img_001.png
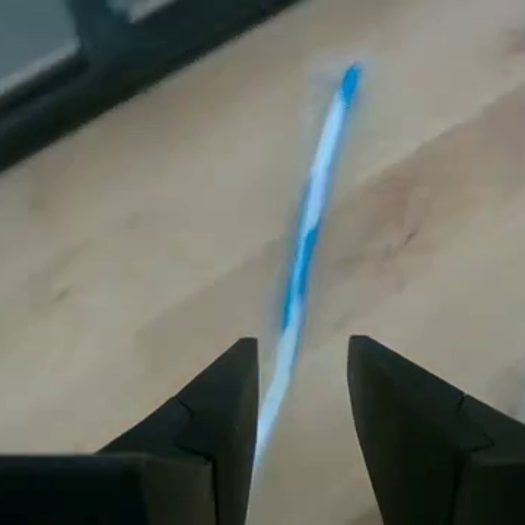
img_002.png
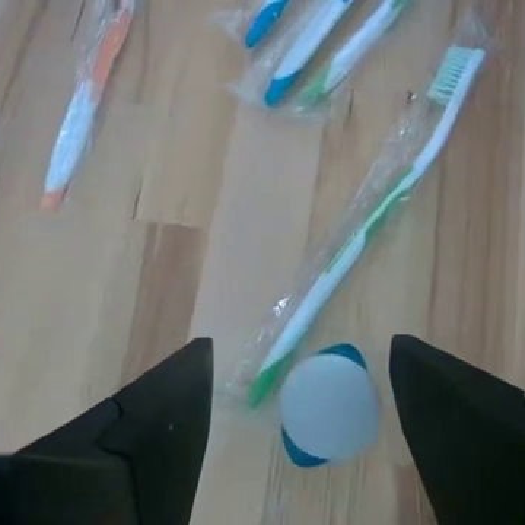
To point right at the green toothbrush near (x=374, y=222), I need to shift 3.6 centimeters to the right and 0.5 centimeters up.
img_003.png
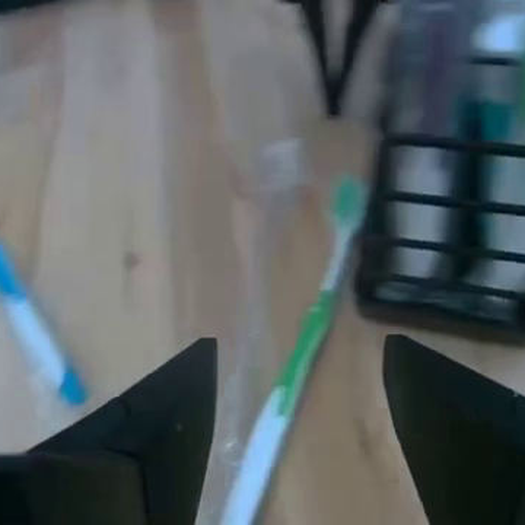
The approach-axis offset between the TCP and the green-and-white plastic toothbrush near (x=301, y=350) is 8.1 centimeters.
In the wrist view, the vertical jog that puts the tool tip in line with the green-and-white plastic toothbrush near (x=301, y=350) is 4.7 centimeters down.
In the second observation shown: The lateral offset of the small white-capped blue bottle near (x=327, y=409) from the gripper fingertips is 0.4 centimeters to the right.
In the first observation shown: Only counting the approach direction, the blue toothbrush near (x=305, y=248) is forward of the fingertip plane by 8.3 centimeters.
